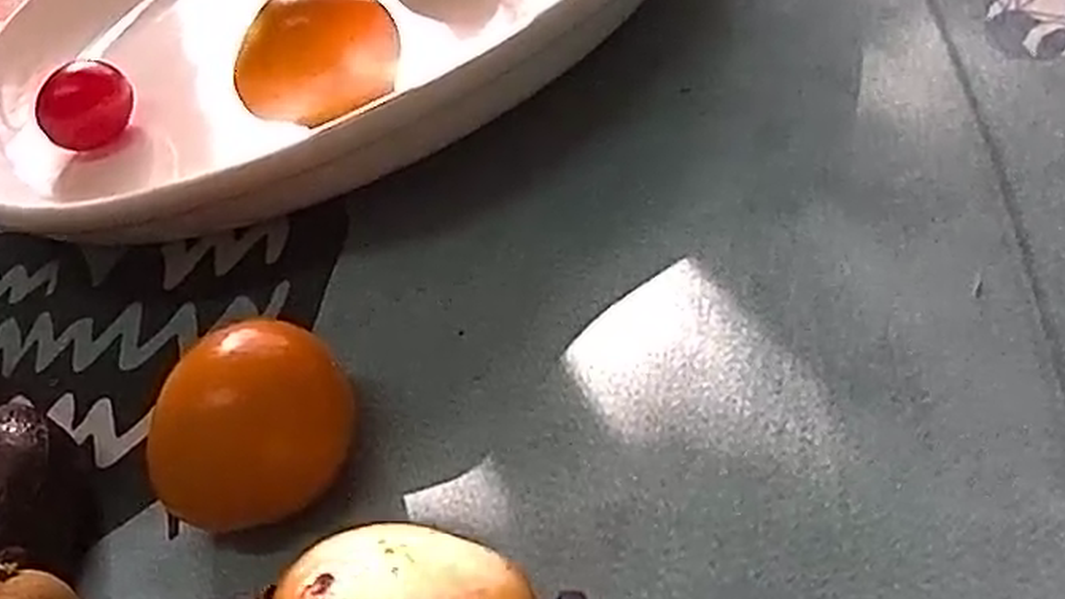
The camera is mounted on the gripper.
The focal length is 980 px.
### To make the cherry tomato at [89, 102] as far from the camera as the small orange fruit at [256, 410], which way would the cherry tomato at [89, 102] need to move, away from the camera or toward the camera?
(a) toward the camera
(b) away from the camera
a

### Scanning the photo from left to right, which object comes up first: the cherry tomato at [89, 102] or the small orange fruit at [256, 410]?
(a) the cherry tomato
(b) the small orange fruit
a

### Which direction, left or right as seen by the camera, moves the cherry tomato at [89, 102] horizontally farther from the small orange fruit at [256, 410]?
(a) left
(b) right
a

